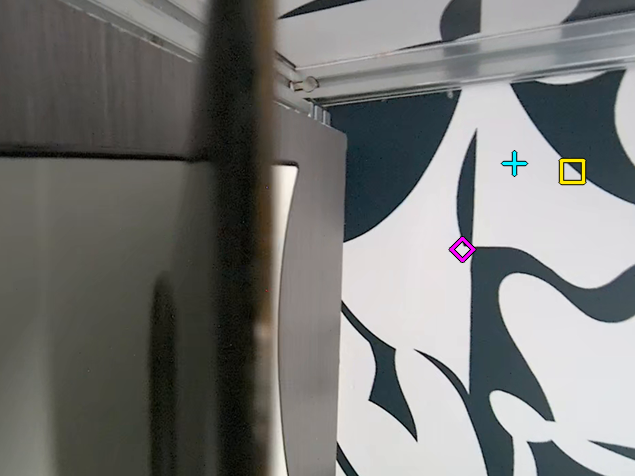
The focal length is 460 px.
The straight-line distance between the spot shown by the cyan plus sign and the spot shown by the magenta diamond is 85 mm.
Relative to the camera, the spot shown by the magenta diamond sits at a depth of 502 mm.
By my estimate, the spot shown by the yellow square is 477 mm from the camera.
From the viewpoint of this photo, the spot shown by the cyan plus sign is 487 mm away.
